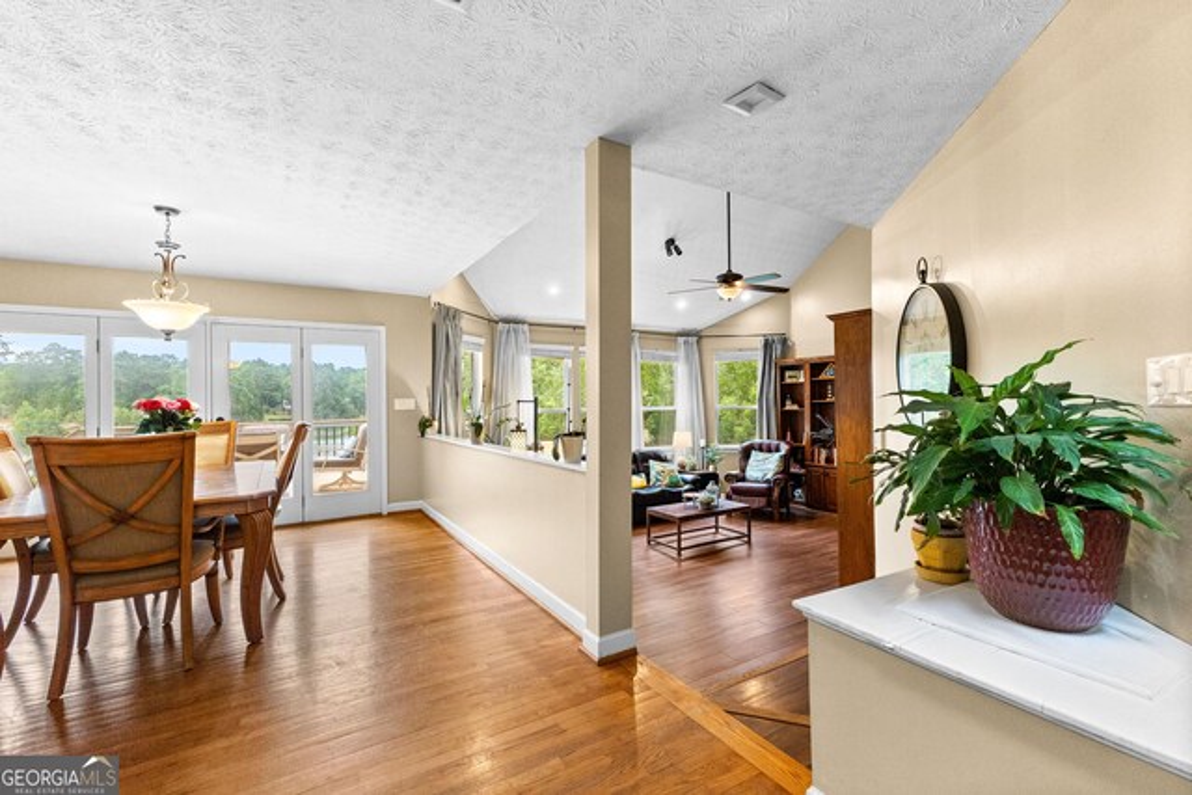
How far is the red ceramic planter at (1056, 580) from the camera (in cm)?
115.1
